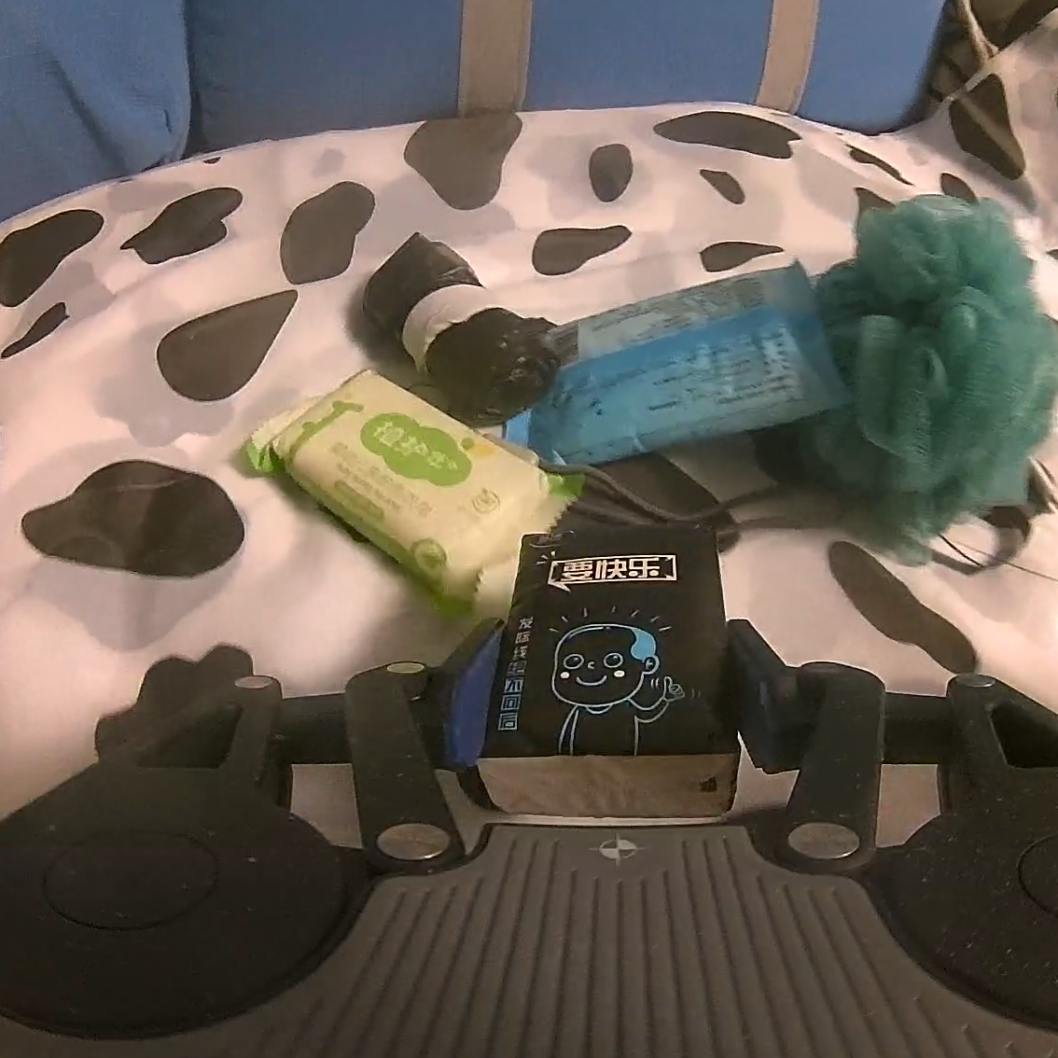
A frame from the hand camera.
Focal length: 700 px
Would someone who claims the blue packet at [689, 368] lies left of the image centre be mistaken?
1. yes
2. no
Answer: 1
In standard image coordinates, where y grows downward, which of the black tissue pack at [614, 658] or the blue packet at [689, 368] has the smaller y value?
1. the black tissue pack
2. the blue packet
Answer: 2
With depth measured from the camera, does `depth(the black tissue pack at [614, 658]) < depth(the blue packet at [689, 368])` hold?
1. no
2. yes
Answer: 2
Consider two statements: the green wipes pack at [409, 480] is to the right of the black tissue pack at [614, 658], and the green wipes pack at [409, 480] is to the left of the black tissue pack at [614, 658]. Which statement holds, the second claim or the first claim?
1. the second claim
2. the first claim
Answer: 1
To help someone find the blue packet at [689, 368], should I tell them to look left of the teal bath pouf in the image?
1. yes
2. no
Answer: 1
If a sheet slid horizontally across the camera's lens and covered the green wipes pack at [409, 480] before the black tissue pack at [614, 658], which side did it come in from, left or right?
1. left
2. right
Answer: 1
